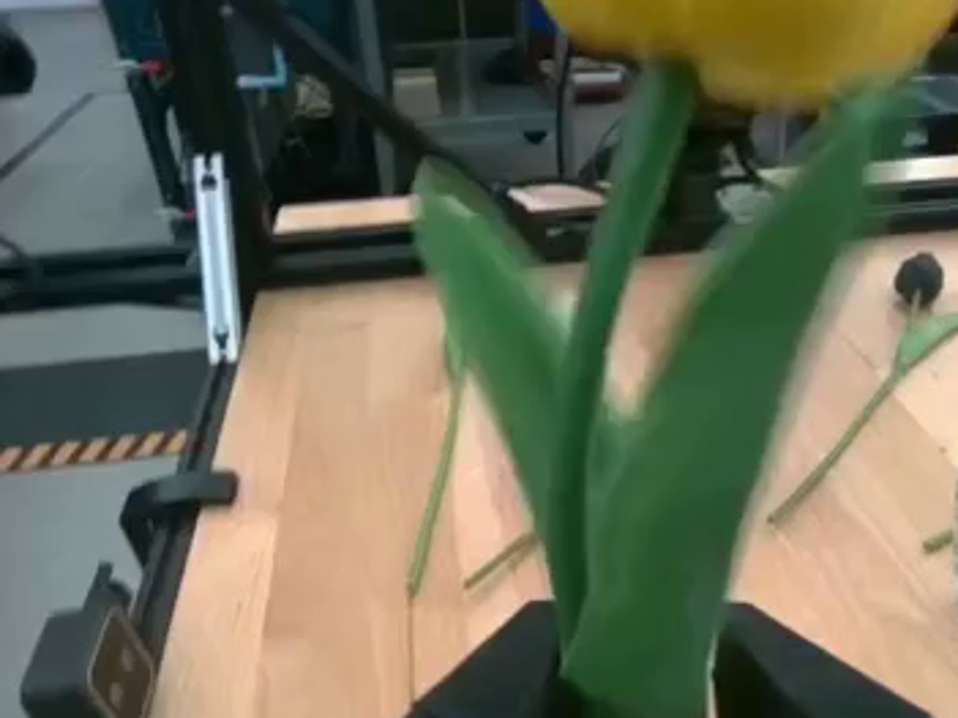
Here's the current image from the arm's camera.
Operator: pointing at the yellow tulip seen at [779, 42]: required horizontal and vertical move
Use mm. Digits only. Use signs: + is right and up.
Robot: 5, 63
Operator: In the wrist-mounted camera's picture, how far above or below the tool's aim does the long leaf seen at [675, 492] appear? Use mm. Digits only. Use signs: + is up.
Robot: 28
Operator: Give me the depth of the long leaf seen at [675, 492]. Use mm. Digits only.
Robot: 76
